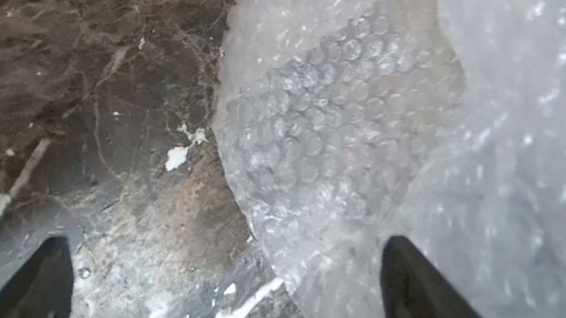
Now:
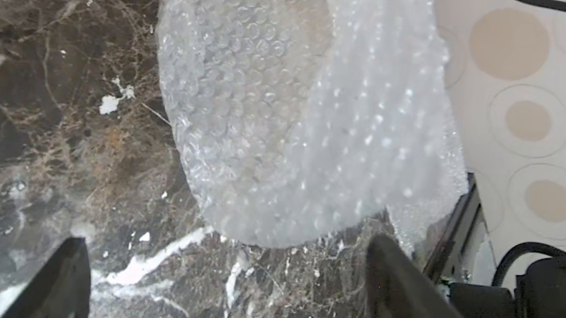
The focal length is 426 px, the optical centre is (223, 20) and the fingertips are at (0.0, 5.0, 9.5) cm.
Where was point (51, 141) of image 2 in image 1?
[113, 217]
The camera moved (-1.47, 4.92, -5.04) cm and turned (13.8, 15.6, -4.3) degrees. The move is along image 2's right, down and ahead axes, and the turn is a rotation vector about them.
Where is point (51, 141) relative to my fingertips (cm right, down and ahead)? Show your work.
In image 1: (113, 217)
Lens distortion: small
Without the rotation = (113, 217) rotated by (-13.8, -15.6, 4.3) degrees = (-83, 385)
Shift in y = 385 - 141 = 244 px
Pixels from centre = 385 - 20 = 365 px
Depth = (focal length * move down - pixels from centre * move ahead) / shift = (426 * 4.92 - 365 * (-5.04)) / 244 = (2095.92 - (-1839.6)) / 244 = 3935.52 / 244 = 16.1 cm
Right of the camera ~ -6.5 cm
Down from the camera ~ 4.3 cm
Offset = (right, down, depth) - fingertips = (-6.5, 4.3, 16.1) - (0.0, 5.0, 9.5) = (-6.5, -0.7, 6.6) cm
Between the fingers? no
